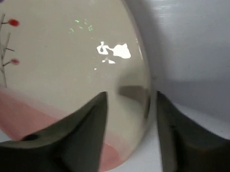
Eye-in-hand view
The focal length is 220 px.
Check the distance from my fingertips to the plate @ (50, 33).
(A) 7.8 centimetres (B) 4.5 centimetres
(A) 7.8 centimetres
